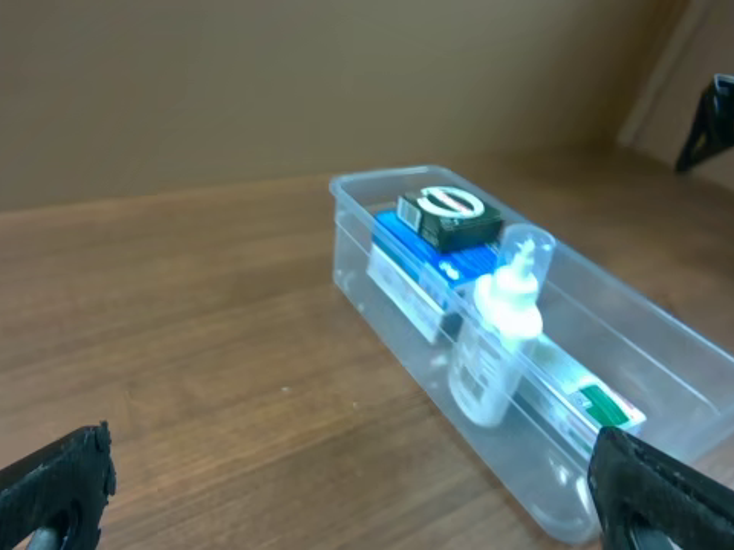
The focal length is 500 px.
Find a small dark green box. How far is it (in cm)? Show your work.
Position in the image: (453, 220)
Edge pixels: (410, 193), (487, 242)
Size in the image = √((487 - 410)² + (242 - 193)²) = 91 px
Physical size ≈ 7.7 cm
Distance = focal length × physical size / size in the image = 500 × 7.7 / 91 = 42.3 cm
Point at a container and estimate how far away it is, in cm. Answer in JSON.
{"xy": [698, 391], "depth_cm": 31.4}
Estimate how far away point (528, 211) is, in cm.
65.4
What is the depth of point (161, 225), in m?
0.52
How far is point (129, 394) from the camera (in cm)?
33.9
